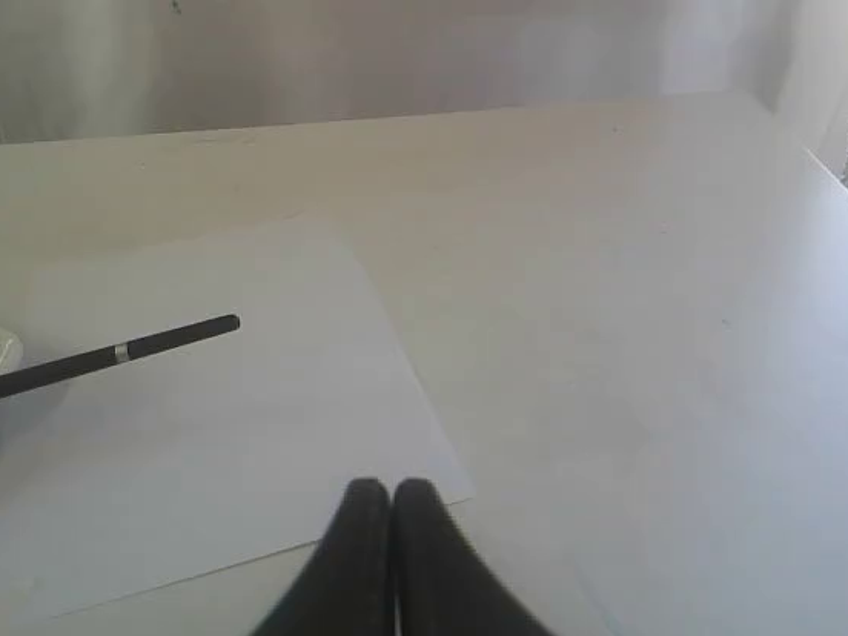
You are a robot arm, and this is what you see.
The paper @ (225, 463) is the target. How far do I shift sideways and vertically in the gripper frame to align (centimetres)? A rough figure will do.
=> Shift 7 centimetres to the left and 11 centimetres down.
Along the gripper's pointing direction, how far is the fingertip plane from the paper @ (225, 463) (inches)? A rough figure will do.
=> Roughly 8 inches.
